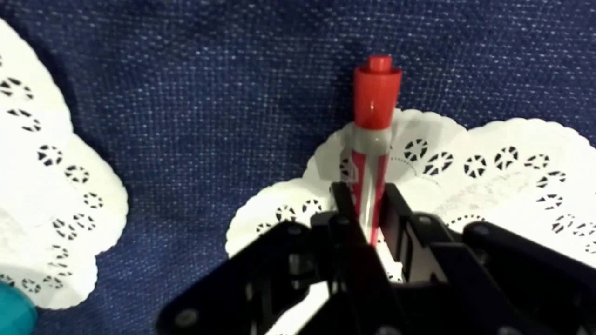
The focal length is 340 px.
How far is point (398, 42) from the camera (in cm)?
13.9
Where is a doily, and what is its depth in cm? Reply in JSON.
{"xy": [63, 196], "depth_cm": 17.7}
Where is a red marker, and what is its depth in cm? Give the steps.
Pixel: (377, 77)
Opposite edges: (351, 146), (389, 151)
Size in the image = sqrt((389 - 351)**2 + (151 - 146)**2) = 38 px
Real size ~ 1.6 cm
Distance from the camera = focal length * real size / size in the image = 340 * 1.6 / 38 = 14.3 cm
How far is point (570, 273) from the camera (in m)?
0.10
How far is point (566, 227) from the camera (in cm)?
19.2
